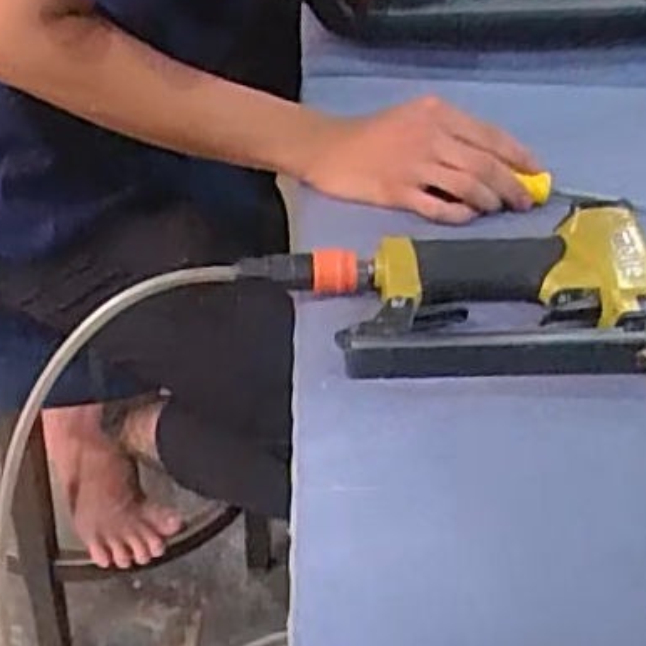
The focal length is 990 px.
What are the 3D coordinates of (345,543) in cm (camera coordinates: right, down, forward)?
(1.1, 10.7, 48.9)

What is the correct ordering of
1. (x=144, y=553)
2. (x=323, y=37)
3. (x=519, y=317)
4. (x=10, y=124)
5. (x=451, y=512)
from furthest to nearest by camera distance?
(x=144, y=553) > (x=323, y=37) > (x=10, y=124) > (x=519, y=317) > (x=451, y=512)

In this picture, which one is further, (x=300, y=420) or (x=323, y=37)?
(x=323, y=37)

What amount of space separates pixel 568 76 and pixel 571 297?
1.401 ft

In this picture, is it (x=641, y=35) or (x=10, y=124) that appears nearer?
(x=10, y=124)

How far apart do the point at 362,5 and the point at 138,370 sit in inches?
16.49

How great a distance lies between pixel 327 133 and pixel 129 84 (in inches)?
5.78

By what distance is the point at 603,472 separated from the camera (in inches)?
20.18

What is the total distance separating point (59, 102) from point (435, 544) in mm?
417

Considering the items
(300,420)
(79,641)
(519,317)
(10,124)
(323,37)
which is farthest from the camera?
(79,641)

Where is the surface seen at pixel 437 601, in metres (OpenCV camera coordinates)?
(0.052, 0.126, 0.456)

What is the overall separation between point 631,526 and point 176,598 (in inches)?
41.66

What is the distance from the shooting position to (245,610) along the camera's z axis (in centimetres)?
144.9

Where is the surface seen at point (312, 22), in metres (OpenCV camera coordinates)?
(-0.011, -0.307, 0.996)

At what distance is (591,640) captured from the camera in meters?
0.440

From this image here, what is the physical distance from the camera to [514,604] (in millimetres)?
453

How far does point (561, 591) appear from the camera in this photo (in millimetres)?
457

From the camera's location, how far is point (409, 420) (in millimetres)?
556

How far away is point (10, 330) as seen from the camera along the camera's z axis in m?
0.903

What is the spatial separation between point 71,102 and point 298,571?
380mm

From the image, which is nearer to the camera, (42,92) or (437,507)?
(437,507)

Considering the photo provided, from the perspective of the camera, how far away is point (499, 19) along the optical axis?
95.2cm

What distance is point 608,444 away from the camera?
533 mm
